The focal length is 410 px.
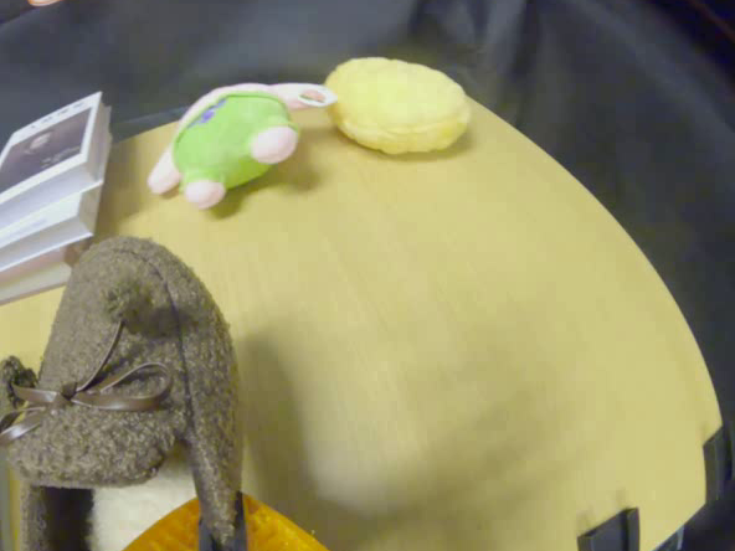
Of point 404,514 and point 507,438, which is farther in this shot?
point 507,438

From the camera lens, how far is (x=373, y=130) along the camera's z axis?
43.6 cm

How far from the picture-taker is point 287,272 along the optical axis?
0.377 m

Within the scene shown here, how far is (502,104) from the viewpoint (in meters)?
0.789

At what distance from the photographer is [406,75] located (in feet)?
1.448

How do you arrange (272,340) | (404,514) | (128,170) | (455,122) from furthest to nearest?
(128,170) > (455,122) > (272,340) > (404,514)

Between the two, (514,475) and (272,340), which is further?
(272,340)

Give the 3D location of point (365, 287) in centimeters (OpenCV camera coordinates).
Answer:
(-0.1, 1.2, 36.6)

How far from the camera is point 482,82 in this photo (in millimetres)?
747

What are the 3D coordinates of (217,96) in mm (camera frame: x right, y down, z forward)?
(-139, -231, 385)

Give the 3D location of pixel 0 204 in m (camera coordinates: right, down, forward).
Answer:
(-0.384, -0.118, 0.311)

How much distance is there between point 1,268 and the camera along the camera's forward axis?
0.333m

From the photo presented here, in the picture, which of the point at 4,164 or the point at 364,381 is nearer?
the point at 364,381

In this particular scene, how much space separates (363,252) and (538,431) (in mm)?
239

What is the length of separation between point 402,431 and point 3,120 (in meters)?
0.937

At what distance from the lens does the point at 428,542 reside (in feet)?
0.770

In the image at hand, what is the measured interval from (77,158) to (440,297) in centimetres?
40.2

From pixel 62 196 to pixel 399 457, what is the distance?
0.445m

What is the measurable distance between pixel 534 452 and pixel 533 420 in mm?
29

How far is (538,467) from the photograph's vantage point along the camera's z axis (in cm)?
27.0

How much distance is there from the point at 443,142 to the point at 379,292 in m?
0.233

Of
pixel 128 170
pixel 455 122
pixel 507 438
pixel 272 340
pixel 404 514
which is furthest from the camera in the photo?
pixel 128 170

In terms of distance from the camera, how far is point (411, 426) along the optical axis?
290mm
